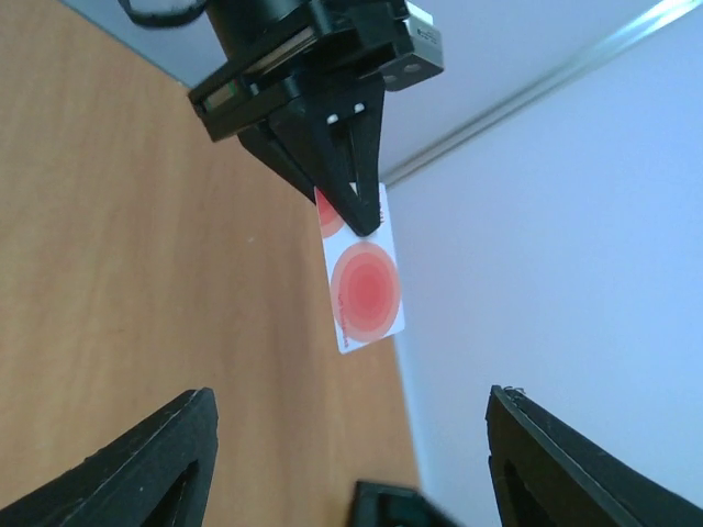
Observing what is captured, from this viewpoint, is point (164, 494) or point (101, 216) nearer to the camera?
point (164, 494)

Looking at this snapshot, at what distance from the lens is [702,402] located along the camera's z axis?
480 millimetres

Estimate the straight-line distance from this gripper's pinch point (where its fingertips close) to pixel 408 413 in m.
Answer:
0.623

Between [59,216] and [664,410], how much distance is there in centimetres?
66.7

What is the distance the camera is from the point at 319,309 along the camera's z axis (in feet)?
2.004

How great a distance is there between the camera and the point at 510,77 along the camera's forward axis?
2.388 ft

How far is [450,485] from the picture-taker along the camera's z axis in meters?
0.624

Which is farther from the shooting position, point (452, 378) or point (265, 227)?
point (452, 378)

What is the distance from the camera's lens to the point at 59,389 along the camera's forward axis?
1.041 feet

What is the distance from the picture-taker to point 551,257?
639 mm

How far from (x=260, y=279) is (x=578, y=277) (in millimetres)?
439

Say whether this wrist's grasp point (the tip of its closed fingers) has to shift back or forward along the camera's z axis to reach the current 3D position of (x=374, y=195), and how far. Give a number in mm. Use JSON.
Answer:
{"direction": "forward", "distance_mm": 129}

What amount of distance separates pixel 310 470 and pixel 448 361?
30.5cm

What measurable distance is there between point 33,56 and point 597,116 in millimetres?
735

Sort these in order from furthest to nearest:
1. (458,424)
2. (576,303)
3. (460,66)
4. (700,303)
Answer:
(460,66) → (458,424) → (576,303) → (700,303)

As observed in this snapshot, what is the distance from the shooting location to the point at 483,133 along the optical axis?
0.792m

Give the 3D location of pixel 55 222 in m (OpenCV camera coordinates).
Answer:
(-0.252, -0.033, 0.367)

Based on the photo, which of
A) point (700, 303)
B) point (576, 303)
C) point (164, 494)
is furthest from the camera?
point (576, 303)

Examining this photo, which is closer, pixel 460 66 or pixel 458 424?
pixel 458 424

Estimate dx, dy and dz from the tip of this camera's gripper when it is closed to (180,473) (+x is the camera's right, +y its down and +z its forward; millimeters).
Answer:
(-34, 9, -9)

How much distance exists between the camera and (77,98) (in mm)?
438

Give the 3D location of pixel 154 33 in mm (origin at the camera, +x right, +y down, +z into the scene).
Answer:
(-264, -309, 583)

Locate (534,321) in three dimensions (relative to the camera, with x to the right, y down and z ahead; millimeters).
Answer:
(271, 88, 626)

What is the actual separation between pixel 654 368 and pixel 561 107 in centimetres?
42.8

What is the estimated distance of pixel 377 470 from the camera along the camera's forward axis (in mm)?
560

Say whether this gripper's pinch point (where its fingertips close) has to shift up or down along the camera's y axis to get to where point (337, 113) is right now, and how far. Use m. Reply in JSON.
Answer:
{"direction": "up", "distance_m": 0.101}

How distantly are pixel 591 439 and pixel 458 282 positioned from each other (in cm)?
29.2
